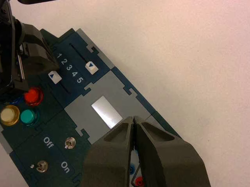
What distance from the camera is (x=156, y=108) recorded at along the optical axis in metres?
0.341

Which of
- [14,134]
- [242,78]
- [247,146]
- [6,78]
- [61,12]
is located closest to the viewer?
[6,78]

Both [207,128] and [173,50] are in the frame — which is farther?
[173,50]

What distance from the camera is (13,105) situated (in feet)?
0.880

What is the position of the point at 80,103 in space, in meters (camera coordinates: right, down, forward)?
(-0.070, 0.017, 0.264)

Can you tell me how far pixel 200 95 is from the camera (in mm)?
341

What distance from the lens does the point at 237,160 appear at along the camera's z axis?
30.9 centimetres

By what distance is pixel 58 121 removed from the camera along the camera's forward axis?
0.259 metres

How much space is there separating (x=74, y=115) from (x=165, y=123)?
0.461 feet

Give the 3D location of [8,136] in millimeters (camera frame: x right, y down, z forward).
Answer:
(-184, 68, 258)

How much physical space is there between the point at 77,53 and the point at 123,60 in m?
0.116

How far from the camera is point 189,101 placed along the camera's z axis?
34.0 centimetres

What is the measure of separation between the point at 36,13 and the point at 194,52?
0.393 meters

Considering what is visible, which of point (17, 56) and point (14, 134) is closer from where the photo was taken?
point (17, 56)

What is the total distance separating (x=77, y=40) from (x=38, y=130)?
0.162m

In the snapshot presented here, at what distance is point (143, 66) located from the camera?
14.28 inches

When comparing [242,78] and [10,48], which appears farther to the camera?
[242,78]

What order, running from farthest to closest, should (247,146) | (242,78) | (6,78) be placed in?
(242,78), (247,146), (6,78)

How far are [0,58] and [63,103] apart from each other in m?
0.122

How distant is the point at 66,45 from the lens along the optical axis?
287 millimetres

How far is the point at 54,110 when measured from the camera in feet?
0.862

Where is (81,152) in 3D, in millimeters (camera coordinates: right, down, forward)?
(-65, 89, 247)

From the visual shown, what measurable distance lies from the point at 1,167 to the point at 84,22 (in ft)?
1.181
